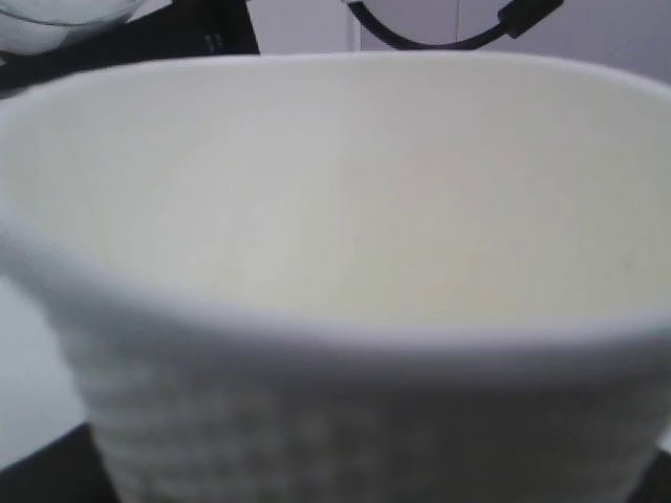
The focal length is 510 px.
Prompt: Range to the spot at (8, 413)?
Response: 35.0 cm

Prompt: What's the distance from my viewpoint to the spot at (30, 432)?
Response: 33.4 cm

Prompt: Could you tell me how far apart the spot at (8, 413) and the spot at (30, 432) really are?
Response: 2.9 cm

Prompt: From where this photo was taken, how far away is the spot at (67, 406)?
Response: 35.3 cm

